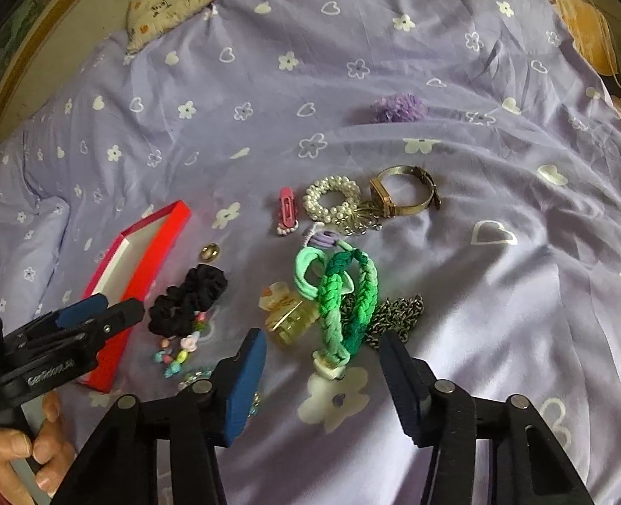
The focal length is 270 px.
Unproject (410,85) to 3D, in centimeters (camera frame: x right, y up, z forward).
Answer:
(17.6, 30.5, 39.6)

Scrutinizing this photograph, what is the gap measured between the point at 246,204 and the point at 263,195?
0.024 meters

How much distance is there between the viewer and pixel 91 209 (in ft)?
1.907

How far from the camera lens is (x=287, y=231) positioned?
0.847 feet

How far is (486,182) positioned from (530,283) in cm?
11.8

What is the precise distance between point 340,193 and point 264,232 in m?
0.086

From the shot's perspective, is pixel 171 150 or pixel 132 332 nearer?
pixel 132 332

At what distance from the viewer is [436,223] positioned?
0.661 feet

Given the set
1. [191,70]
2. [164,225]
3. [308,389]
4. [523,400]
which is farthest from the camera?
[191,70]

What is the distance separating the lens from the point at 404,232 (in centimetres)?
20.7

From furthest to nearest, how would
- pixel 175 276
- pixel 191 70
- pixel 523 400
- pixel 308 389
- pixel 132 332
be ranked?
1. pixel 191 70
2. pixel 175 276
3. pixel 132 332
4. pixel 308 389
5. pixel 523 400

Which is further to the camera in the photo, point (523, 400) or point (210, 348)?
point (210, 348)

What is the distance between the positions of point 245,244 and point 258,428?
0.182m

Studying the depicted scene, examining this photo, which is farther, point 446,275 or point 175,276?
point 175,276

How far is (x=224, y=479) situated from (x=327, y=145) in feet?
1.174

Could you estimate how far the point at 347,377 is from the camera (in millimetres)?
145

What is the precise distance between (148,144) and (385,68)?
0.551 meters

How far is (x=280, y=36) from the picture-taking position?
418 mm

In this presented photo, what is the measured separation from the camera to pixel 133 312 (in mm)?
161

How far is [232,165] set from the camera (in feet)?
1.327

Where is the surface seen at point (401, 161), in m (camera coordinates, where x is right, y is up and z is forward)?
(0.094, 0.095, 0.260)

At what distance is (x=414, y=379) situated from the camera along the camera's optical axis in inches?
3.00

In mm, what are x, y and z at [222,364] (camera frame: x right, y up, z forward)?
(-32, -40, 87)
